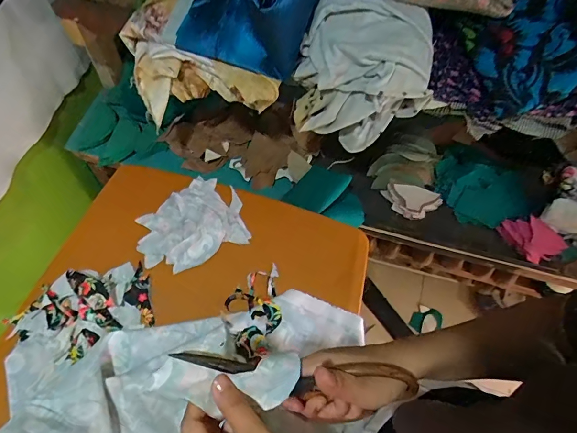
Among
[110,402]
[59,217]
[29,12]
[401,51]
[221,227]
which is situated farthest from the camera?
[59,217]

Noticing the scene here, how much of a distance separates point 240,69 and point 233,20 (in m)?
0.063

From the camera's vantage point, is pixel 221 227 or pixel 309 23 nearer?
pixel 309 23

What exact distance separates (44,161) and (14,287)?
0.304 m

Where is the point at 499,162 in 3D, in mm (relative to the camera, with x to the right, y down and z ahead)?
(454, -116, 840)

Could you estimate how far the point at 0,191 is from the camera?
67.2cm

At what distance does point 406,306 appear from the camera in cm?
128.3

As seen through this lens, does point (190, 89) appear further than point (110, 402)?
Yes

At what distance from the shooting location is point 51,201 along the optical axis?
2.860ft

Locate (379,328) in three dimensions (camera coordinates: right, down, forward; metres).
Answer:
(0.297, 0.371, 1.238)

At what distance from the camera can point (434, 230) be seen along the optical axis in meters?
0.793

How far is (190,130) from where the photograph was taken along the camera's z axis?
0.785m

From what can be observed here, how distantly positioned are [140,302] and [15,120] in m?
0.460

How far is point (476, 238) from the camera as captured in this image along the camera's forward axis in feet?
2.576

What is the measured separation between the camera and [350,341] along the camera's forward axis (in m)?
0.531

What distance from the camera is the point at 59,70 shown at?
0.776 m

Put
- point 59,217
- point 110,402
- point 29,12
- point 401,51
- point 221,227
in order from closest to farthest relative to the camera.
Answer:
point 110,402 < point 401,51 < point 221,227 < point 29,12 < point 59,217

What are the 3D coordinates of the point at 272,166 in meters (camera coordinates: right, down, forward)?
(-0.036, -0.107, 0.798)

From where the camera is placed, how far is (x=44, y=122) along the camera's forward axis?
765 mm

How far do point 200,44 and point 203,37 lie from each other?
0.011m

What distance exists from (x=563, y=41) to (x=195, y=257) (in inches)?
22.79

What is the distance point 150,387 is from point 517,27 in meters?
0.614

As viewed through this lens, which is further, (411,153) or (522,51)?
(411,153)
